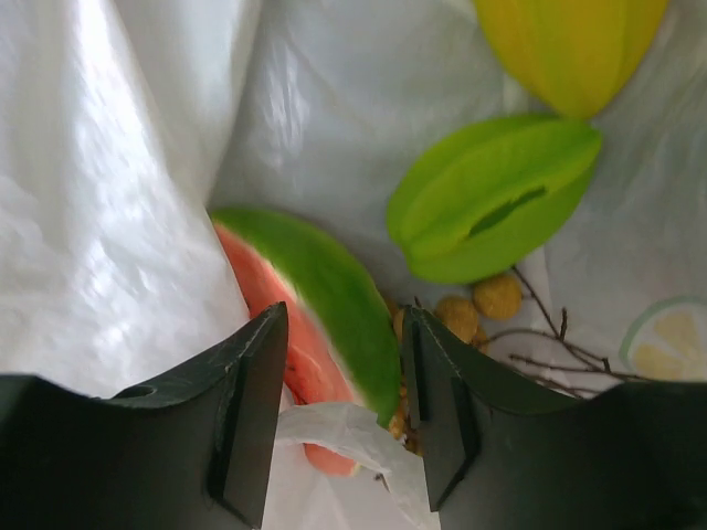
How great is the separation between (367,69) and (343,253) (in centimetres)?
7.9

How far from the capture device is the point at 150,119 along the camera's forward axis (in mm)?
174

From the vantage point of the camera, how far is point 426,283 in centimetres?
22.4

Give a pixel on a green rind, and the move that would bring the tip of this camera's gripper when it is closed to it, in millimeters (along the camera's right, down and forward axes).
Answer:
(333, 299), offset (-6, -3, 31)

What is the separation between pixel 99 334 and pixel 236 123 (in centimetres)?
12.3

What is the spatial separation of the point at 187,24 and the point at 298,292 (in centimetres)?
11.1

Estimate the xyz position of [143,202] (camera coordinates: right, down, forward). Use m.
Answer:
(-0.091, -0.027, 0.185)

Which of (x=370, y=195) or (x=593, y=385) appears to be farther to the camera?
(x=593, y=385)

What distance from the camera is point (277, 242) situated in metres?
0.18

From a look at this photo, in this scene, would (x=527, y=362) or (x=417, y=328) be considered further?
(x=527, y=362)

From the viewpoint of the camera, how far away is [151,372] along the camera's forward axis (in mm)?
219

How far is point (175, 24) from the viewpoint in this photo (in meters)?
0.16

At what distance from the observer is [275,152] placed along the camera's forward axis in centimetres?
18.8

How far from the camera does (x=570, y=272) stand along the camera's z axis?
0.794 ft

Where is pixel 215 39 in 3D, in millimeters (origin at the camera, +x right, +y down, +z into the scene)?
(-54, -88, 167)

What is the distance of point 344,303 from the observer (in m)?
0.18

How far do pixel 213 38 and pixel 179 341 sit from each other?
13.9 centimetres

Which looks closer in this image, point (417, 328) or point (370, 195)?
point (417, 328)
